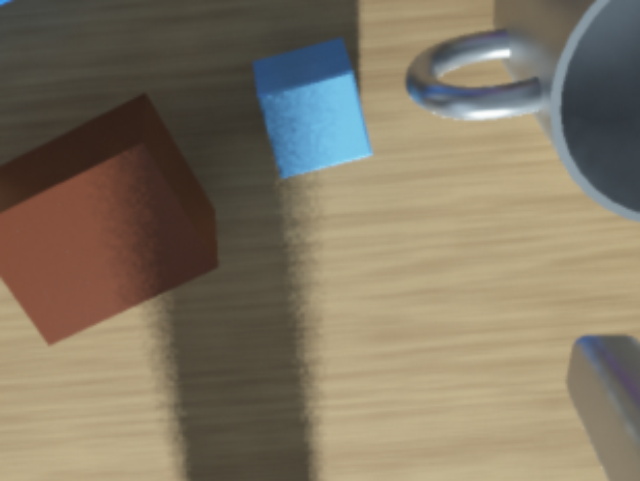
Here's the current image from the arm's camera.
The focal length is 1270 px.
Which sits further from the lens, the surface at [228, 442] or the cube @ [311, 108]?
Ranking the cube @ [311, 108] and the surface at [228, 442] by depth, the farther comes out as the surface at [228, 442].

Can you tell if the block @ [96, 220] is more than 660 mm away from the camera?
No.

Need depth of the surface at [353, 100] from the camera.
From the viewpoint of this photo, the surface at [353, 100] is 42.2 cm away.

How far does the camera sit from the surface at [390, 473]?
The camera sees the surface at [390, 473] at a depth of 54.1 cm.

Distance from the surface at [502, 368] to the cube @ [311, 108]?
The distance from the cube @ [311, 108] to the surface at [502, 368] is 15.5 cm.

